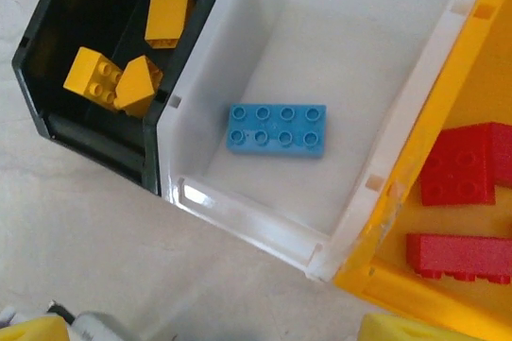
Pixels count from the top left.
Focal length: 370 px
Nudging the blue brick located at (277, 129) sideways with fingers on its left side in the camera's view: toward the gripper or away from the gripper?

Away from the gripper

Ignoring the half of the frame that the part of the black bin located at (97, 137) is missing from, which half remains to look at, right or left?

Left

Seen from the camera, to align the gripper with the blue brick located at (277, 129), should I move the gripper left or right?

Right

